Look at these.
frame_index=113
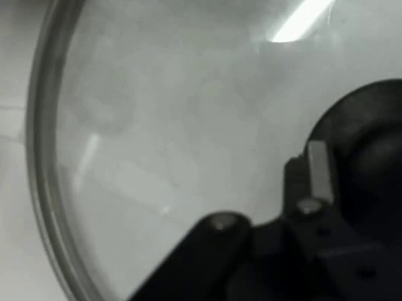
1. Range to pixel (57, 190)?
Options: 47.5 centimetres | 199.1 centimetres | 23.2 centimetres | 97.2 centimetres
23.2 centimetres
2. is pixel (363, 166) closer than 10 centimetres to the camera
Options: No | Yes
No
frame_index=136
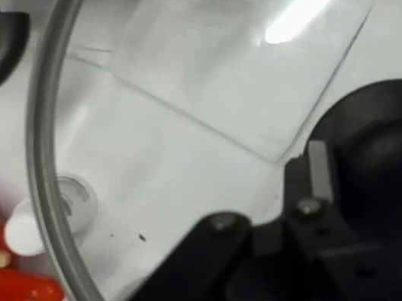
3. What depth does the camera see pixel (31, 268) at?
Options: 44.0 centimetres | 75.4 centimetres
44.0 centimetres
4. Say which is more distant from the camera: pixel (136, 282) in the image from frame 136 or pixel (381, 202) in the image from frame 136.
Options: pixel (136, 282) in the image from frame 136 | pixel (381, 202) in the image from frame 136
pixel (136, 282) in the image from frame 136
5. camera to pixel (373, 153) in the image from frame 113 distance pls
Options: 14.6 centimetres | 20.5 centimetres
14.6 centimetres
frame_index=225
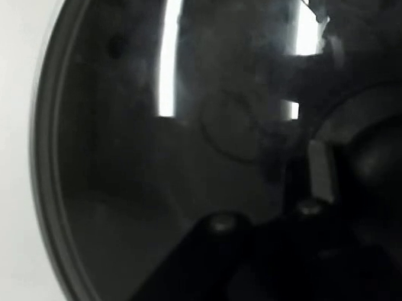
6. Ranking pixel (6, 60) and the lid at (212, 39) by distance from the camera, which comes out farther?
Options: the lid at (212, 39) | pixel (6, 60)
pixel (6, 60)
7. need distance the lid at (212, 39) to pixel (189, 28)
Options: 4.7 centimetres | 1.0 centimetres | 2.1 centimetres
1.0 centimetres
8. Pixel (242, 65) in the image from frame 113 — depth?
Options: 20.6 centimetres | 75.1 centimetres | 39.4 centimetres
20.6 centimetres
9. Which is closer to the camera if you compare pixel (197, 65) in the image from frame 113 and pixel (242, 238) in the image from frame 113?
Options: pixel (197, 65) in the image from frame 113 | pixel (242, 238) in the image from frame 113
pixel (242, 238) in the image from frame 113
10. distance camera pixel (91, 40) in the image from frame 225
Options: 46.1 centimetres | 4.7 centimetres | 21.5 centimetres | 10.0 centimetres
21.5 centimetres
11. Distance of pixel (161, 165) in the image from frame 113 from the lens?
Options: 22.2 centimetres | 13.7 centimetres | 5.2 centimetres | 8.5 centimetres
22.2 centimetres
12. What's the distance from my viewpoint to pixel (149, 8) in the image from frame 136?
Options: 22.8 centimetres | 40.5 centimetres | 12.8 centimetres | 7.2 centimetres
40.5 centimetres
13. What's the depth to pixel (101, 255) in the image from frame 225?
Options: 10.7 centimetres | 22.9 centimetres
22.9 centimetres
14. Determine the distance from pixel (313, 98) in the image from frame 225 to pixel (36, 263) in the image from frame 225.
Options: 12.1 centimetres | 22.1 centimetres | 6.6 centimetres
22.1 centimetres
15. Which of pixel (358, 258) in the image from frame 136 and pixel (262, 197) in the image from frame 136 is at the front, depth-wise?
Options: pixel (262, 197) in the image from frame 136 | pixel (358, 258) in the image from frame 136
pixel (358, 258) in the image from frame 136
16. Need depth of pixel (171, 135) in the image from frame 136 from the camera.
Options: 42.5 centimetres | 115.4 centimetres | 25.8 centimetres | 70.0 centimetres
42.5 centimetres
